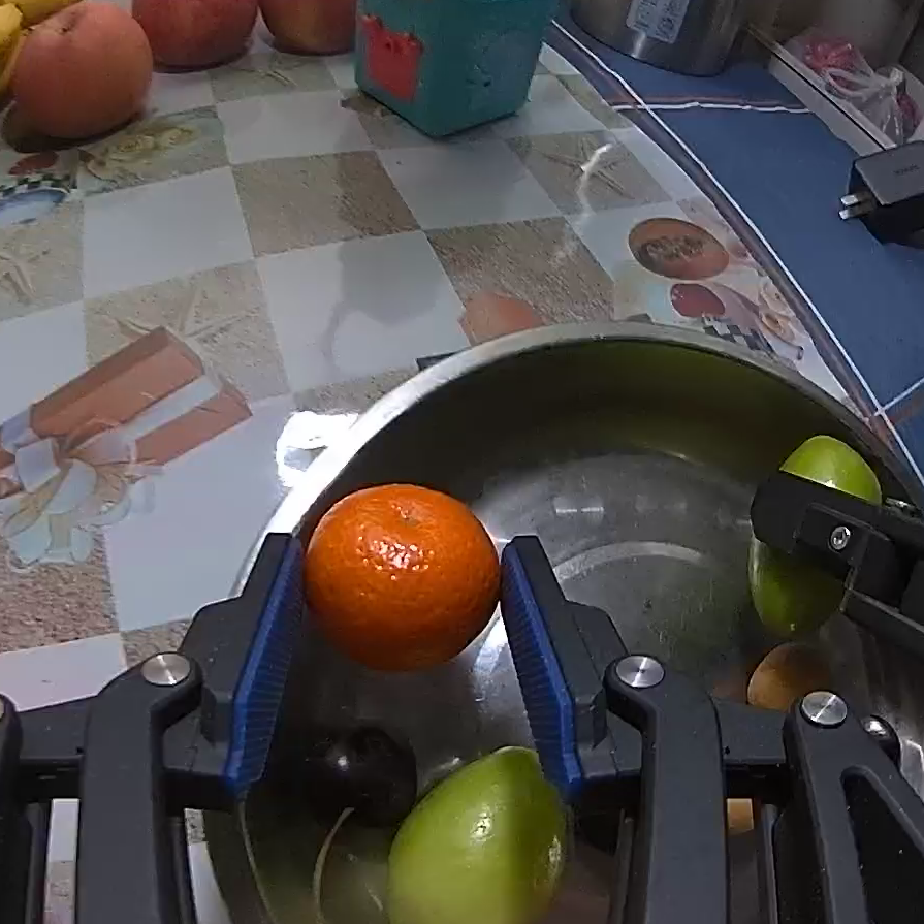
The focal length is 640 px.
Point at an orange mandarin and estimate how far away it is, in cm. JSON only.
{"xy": [402, 576], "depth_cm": 10.7}
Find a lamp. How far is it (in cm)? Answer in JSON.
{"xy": [451, 39], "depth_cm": 24.7}
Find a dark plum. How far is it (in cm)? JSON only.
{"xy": [363, 772], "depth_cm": 12.3}
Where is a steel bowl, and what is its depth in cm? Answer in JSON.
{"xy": [591, 351], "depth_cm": 18.6}
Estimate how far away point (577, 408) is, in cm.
19.2
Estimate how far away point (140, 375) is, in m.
0.202
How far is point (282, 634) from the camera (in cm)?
9.5
